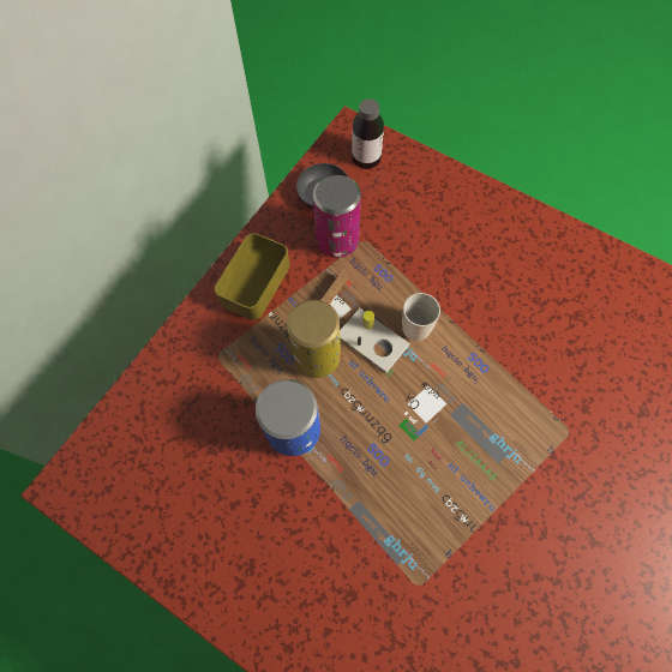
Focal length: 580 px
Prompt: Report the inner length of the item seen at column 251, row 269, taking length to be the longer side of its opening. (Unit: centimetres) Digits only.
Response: 11.1

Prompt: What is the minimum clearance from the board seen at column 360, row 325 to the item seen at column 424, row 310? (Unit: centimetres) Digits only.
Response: 0.8

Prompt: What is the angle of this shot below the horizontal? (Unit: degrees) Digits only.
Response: 67

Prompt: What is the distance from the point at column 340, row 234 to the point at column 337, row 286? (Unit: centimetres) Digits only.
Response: 7.5

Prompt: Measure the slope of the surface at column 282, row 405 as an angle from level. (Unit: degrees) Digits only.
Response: 0

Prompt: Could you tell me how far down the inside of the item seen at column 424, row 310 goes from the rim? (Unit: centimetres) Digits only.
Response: 6.0

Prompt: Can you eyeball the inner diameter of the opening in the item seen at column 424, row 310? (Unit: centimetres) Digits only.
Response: 4.7

